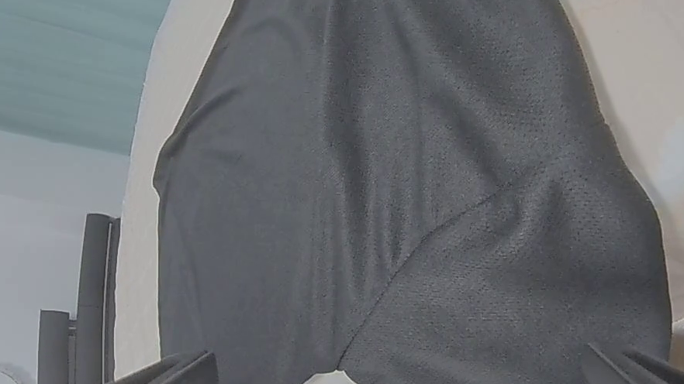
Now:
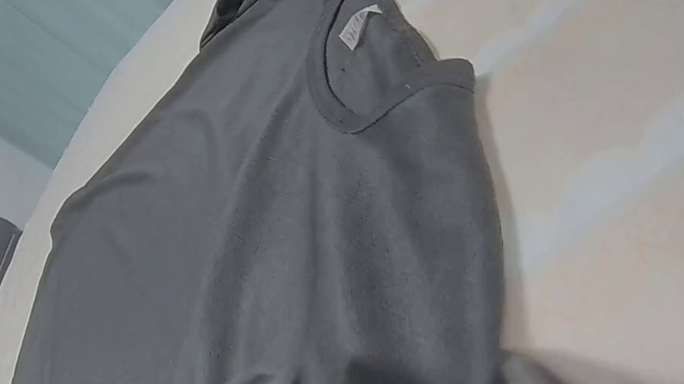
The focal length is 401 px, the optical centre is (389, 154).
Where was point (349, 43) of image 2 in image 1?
out of view
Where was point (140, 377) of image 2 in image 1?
[283, 227]
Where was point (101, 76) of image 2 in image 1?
[144, 54]
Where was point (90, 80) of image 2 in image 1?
[134, 62]
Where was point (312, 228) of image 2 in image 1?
[399, 38]
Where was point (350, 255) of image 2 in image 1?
[436, 36]
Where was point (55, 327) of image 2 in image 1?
[187, 249]
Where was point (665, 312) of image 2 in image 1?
out of view
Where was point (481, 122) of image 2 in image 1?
out of view
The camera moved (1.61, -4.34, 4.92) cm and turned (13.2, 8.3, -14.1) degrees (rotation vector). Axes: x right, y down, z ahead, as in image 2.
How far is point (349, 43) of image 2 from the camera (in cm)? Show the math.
Same point in image 1: out of view, so can't triangulate
Depth ≈ 22.2 cm
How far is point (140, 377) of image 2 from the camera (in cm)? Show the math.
Same point in image 1: (283, 227)
Lens distortion: too large to triangulate
Depth ≈ 18.9 cm
